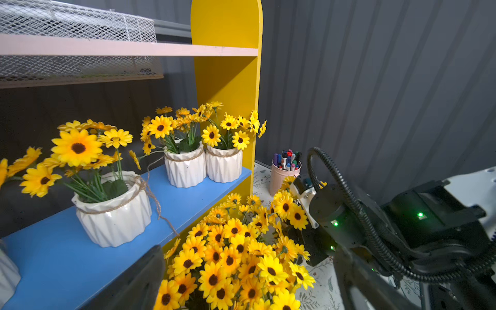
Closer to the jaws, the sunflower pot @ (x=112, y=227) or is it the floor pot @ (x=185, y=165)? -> the sunflower pot
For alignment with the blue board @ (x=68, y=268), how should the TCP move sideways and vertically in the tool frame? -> left: 25.3 centimetres / down: 15.5 centimetres
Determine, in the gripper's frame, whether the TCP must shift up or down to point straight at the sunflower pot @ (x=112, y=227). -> down
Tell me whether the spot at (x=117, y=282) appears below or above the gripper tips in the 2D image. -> below
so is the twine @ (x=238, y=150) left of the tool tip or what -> yes
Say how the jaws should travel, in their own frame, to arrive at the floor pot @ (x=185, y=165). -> left: 13.4 centimetres / down: 9.8 centimetres / forward: 25.9 centimetres
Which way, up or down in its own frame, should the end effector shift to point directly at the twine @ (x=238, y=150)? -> down
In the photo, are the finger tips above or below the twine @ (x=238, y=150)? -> below
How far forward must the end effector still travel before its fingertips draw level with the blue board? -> 8.8 centimetres
